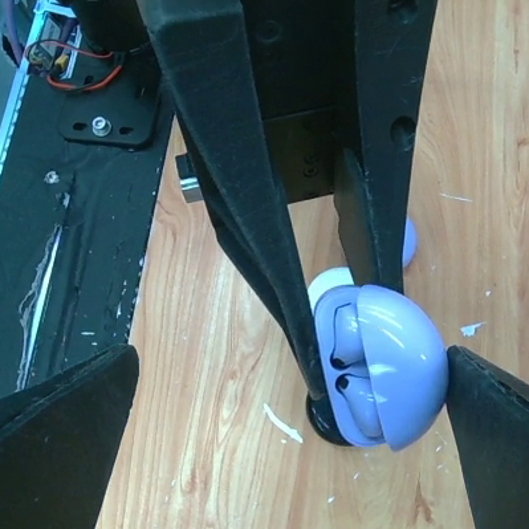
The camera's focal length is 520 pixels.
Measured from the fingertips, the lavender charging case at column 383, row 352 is 3 cm away.
